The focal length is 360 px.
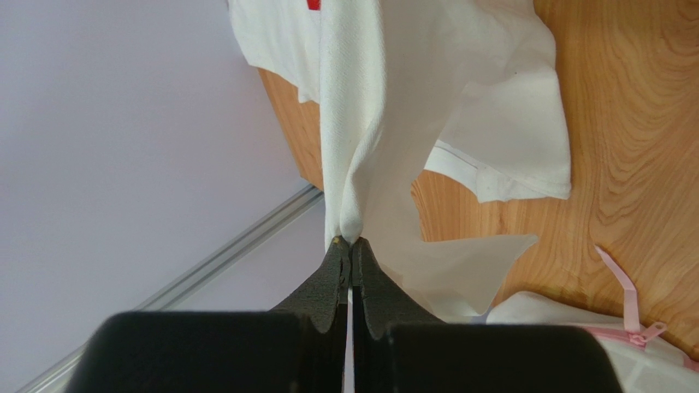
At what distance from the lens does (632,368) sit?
27.3 cm

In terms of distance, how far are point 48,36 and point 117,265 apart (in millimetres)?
341

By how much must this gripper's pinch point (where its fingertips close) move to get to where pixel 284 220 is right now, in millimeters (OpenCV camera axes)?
(-144, 24, 591)

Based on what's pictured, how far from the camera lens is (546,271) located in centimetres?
34.1

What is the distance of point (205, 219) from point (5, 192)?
0.880ft

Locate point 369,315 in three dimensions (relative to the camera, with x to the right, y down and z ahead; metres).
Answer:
(0.003, 0.023, 0.070)

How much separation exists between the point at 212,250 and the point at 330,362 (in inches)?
27.36

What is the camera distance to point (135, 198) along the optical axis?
55.0 centimetres

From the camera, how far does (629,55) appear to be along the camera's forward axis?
0.19m

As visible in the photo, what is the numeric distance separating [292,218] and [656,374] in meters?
0.61

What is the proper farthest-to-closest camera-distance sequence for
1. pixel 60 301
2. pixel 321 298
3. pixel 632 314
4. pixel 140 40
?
pixel 60 301 → pixel 140 40 → pixel 632 314 → pixel 321 298

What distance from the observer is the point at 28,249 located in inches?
19.01

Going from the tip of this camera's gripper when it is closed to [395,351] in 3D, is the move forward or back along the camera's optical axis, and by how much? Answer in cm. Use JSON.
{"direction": "back", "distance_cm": 11.6}

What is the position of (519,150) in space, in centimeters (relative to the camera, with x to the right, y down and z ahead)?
(12.4, -3.7, 26.4)

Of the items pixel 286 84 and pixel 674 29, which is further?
pixel 286 84

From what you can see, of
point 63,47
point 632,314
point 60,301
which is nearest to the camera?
point 632,314

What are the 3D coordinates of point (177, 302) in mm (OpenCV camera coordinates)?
(-324, 188, 643)

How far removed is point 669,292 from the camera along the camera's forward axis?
25.3 centimetres

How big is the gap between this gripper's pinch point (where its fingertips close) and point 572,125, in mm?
182

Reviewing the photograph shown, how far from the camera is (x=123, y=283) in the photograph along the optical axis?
0.59 m

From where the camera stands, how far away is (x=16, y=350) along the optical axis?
52.7cm

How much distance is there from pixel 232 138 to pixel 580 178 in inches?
20.84

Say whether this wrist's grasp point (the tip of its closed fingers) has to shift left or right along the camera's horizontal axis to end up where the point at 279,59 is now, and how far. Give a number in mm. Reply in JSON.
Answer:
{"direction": "left", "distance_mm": 105}

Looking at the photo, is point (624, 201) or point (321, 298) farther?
point (624, 201)

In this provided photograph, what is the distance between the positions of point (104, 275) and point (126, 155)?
208 millimetres

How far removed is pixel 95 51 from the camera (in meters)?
0.44

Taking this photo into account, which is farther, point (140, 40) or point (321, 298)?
point (140, 40)
